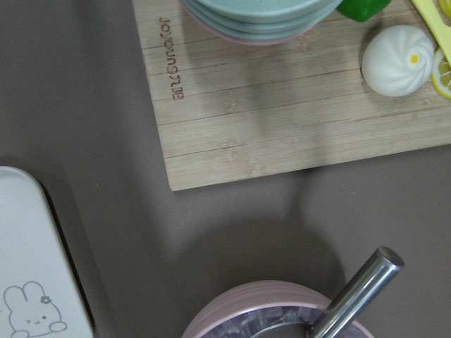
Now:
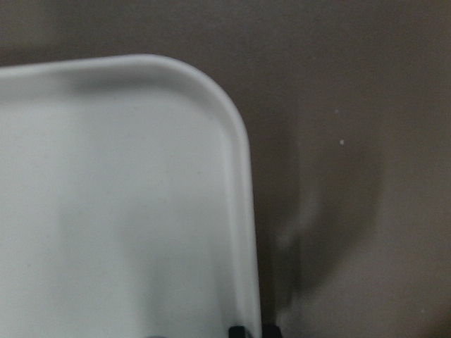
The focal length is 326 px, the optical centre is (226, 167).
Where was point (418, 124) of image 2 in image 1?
[125, 173]
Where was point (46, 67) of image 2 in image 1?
out of view
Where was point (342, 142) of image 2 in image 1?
[96, 184]
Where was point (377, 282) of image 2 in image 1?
[132, 242]
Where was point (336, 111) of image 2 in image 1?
[90, 173]
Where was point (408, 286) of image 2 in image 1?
[147, 243]
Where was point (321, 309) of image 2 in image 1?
[111, 258]
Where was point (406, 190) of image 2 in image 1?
[130, 200]
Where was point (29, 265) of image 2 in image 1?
out of view
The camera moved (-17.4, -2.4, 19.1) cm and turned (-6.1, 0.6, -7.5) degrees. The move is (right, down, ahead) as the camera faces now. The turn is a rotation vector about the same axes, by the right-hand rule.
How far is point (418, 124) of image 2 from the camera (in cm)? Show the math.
Same point in image 1: (125, 173)
Lens distortion: small
Corrected for the turn = (125, 173) rotated by (6.1, -0.6, 7.5) degrees = (123, 125)
Disparity in x = 123 − 418 = -295 px
Pixels from centre = 123 − 226 = -103 px
Depth = (focal length × move right − pixels from centre × move ahead) / disparity = (326 × (-17.4) − (-103) × 19.1) / (-295) = (-5672.4 − (-1967.3)) / (-295) = -3705.1 / (-295) = 12.6 cm
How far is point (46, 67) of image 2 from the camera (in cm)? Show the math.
Same point in image 1: out of view, so can't triangulate
Depth ≈ 11.3 cm
